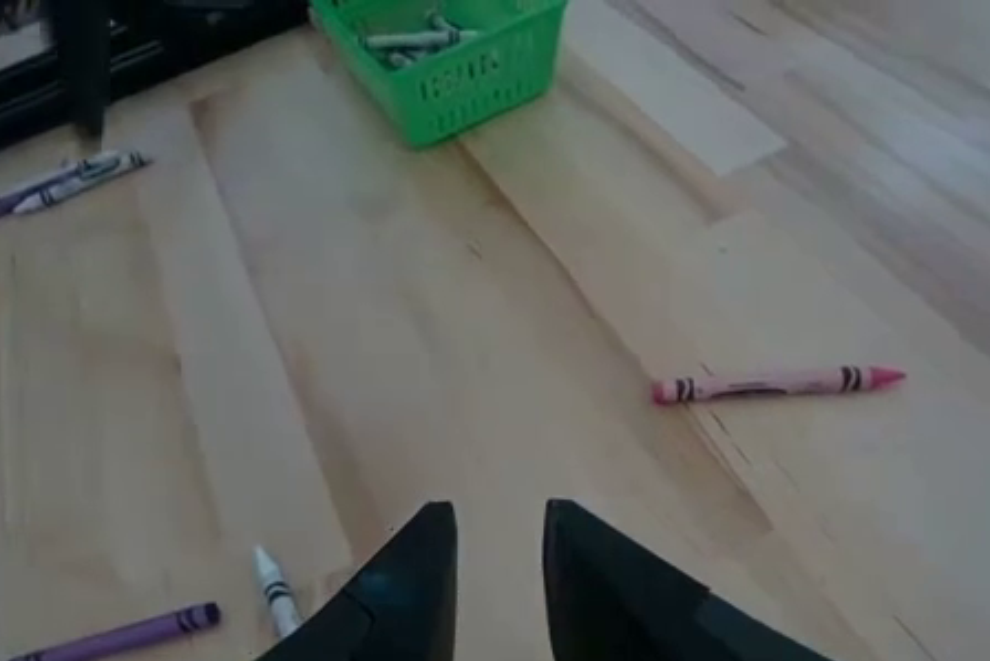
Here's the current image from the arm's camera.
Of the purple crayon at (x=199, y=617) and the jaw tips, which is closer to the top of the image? the jaw tips
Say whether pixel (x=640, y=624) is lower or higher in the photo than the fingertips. lower
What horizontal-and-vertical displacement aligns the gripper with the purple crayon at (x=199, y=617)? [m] left 0.099, then down 0.114
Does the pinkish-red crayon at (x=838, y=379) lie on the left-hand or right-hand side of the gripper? right
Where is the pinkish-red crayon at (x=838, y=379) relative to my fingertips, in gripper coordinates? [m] right 0.143, then down 0.032, then forward 0.163
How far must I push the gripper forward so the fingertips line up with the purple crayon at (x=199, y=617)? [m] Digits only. 0.126
